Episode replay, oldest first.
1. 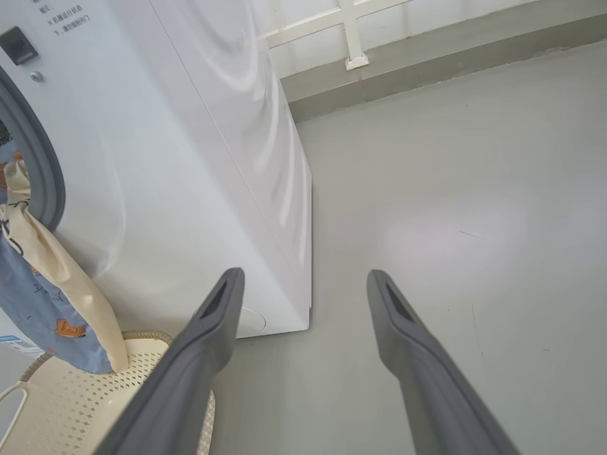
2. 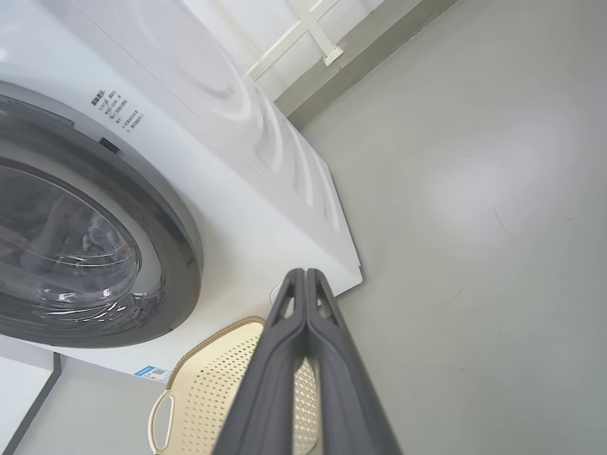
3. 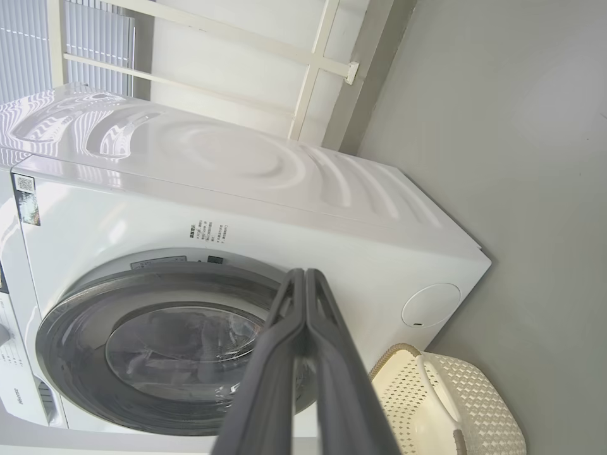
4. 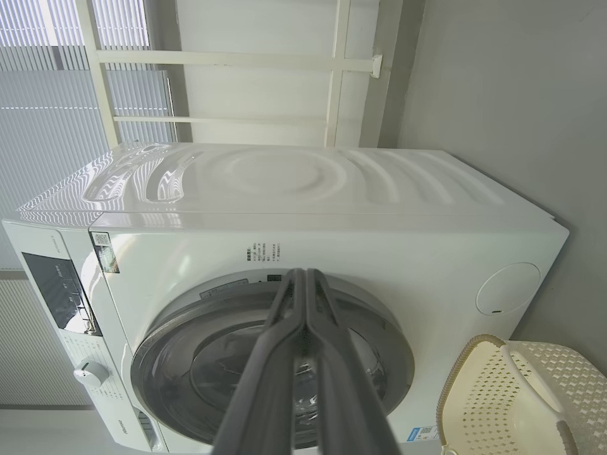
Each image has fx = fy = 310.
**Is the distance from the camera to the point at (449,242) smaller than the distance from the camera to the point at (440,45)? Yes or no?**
Yes.

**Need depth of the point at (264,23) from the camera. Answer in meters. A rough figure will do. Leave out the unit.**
0.99

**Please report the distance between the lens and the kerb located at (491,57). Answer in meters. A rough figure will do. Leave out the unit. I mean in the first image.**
0.84

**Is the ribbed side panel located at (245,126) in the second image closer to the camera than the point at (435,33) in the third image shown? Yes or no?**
Yes.

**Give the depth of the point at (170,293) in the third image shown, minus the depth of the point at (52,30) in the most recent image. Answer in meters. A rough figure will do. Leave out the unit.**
-0.55

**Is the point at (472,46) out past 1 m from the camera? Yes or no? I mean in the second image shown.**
No.

